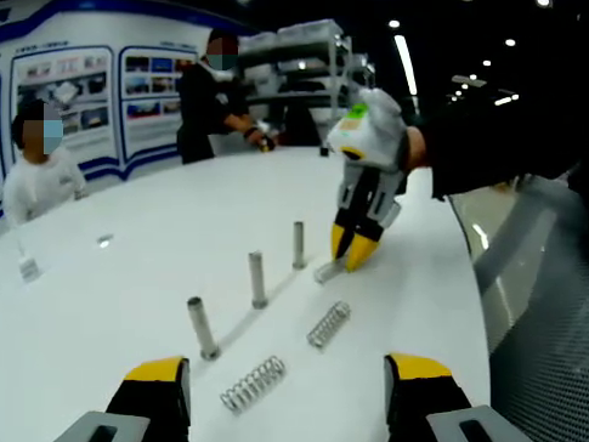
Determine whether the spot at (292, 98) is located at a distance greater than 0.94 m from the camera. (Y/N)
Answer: Y
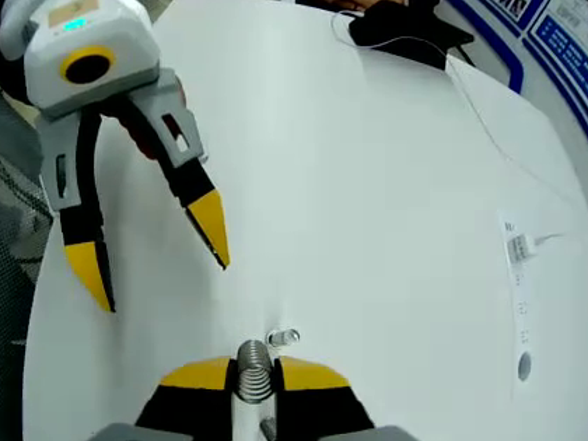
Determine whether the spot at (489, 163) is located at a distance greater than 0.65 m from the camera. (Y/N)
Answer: N
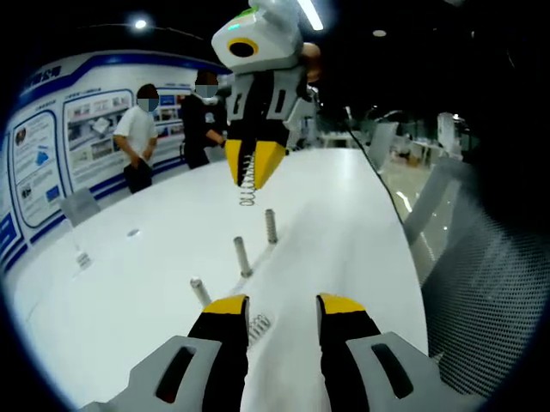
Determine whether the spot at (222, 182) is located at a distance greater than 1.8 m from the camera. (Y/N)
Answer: N
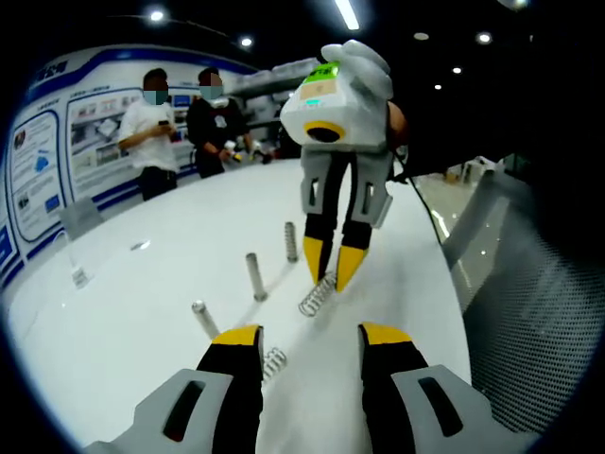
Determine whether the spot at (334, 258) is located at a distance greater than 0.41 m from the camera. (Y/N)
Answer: N
